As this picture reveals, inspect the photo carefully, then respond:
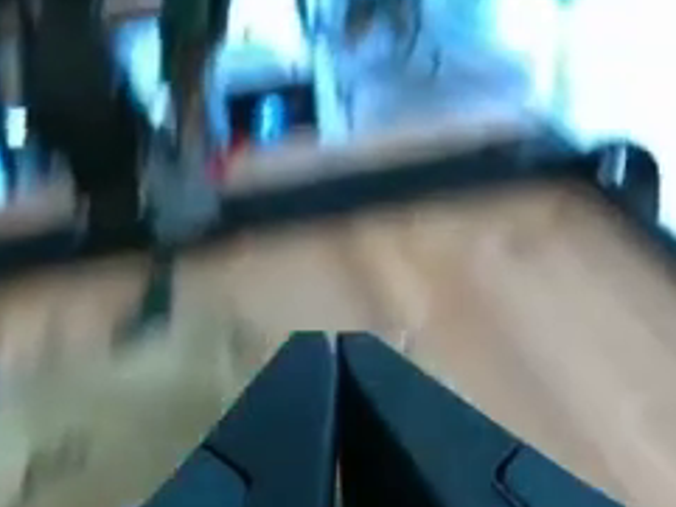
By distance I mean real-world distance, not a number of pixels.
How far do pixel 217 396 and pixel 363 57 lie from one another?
3467 mm

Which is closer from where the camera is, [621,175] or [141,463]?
[141,463]

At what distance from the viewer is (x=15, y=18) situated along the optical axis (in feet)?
1.068

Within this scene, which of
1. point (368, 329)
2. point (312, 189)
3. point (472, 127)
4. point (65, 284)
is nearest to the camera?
point (368, 329)

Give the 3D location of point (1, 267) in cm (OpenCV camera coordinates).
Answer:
(-25.9, 1.1, 67.9)

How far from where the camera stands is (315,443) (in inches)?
2.96

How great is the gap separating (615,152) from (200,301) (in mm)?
349

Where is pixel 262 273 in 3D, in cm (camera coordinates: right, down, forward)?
(-5.7, 1.4, 66.2)

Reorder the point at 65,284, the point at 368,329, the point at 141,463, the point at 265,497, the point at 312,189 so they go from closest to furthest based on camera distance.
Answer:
the point at 265,497
the point at 141,463
the point at 368,329
the point at 65,284
the point at 312,189

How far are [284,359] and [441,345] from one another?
1.553ft

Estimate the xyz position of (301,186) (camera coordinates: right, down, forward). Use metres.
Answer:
(-0.032, -0.056, 0.753)

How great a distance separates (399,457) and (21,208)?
744 millimetres

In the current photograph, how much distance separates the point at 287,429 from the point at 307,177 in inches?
27.22

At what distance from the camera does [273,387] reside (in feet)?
0.287

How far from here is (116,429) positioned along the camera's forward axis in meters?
0.324

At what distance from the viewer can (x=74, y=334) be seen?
0.610 meters

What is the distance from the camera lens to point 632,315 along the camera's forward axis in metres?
0.576

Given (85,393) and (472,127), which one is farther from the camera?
(472,127)

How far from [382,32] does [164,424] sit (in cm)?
351.3

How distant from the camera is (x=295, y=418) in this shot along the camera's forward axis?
0.080 meters

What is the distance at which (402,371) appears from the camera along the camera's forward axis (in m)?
0.094

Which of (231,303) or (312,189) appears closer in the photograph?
(231,303)

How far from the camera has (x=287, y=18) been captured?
363.2cm
